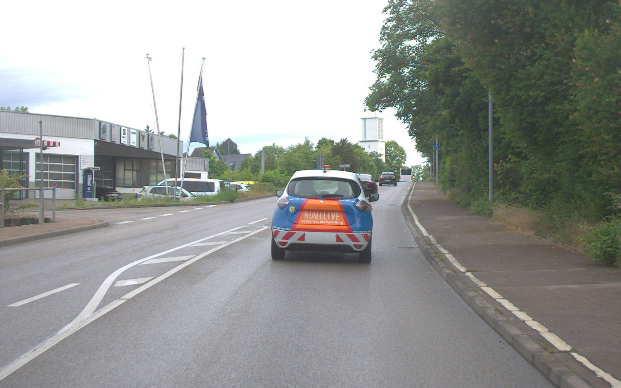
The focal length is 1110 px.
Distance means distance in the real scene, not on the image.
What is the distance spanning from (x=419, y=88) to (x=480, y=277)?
4131cm

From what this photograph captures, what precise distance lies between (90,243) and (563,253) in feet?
29.8

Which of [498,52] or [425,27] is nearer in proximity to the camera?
[498,52]

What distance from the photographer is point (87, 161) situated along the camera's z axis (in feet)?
248

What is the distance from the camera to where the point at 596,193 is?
2046 centimetres

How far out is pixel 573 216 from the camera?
2249cm

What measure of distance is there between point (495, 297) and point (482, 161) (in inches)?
1100

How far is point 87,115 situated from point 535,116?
55829 millimetres

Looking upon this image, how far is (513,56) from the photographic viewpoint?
22.1 m

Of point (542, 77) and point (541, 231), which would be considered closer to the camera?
point (542, 77)

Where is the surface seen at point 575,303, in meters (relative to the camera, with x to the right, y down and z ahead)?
(2.93, 1.24, 12.17)

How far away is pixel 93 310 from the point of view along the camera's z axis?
11.8 m

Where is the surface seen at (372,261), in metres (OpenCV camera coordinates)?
(1.03, 1.15, 17.82)

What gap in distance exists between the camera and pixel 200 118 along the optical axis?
51.8m

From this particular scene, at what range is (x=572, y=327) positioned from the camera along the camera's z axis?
1040 cm

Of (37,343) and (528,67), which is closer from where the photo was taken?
(37,343)

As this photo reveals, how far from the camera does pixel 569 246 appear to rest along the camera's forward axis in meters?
20.3

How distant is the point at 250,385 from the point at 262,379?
0.24 metres

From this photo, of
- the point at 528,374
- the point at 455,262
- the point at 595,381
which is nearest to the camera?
the point at 595,381

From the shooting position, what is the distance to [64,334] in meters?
10.2

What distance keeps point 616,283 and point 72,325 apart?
6911mm

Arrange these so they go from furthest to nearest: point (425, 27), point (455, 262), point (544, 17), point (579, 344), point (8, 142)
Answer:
point (8, 142) > point (425, 27) > point (544, 17) > point (455, 262) > point (579, 344)

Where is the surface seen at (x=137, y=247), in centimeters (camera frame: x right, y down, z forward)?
(-321, 107, 2083)
